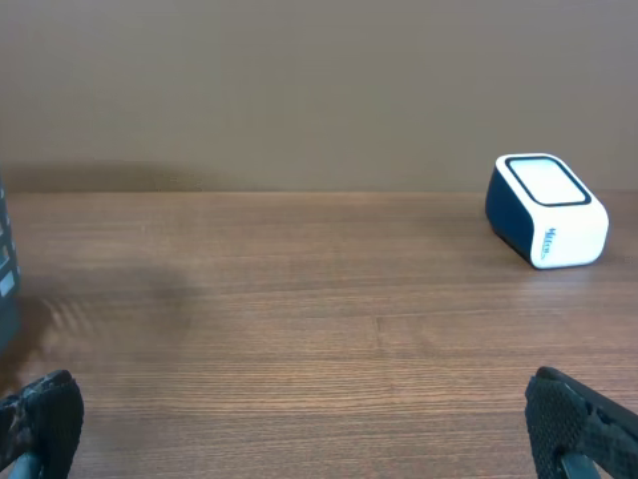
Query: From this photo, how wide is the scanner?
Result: 10.4 cm
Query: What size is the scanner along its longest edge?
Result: 14.9 cm
